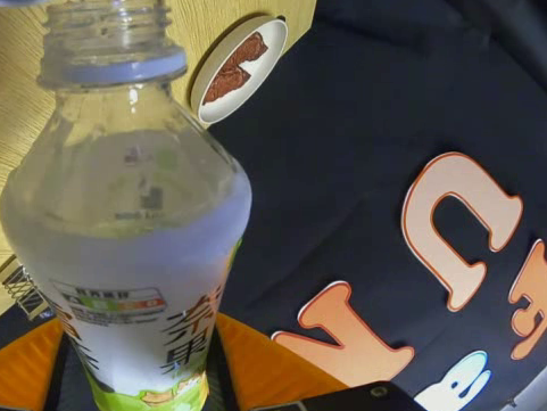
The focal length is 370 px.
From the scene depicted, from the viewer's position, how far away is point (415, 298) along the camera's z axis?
67.4 centimetres

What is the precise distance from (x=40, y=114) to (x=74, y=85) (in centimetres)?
32.1

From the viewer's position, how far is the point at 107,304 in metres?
0.075

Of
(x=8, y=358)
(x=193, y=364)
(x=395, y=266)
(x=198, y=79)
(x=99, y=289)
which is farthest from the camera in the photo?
(x=395, y=266)

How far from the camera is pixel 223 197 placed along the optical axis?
0.080 meters

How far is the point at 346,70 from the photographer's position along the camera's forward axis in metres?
0.739

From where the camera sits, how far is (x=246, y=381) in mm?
102

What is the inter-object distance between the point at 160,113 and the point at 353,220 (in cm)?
63.5

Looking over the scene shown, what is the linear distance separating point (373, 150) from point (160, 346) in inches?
26.69

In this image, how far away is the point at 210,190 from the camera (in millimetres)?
78

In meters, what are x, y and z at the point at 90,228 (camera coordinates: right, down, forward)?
(-0.035, 0.006, 0.065)

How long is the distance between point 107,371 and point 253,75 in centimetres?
57.1

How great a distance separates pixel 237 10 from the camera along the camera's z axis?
16.79 inches

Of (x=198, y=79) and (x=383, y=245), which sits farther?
(x=383, y=245)

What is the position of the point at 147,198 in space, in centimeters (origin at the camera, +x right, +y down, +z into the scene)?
(-2.4, -0.1, 7.0)

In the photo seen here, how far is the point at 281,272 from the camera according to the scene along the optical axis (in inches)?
25.58

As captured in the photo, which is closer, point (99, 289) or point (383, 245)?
point (99, 289)

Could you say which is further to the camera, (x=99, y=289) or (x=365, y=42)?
(x=365, y=42)

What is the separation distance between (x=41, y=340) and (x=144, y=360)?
0.145 feet

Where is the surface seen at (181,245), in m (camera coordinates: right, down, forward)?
(-0.018, 0.009, 0.072)

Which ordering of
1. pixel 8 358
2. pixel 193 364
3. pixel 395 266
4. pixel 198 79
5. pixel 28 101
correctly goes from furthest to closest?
pixel 395 266 → pixel 198 79 → pixel 28 101 → pixel 193 364 → pixel 8 358

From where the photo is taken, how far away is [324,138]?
704mm
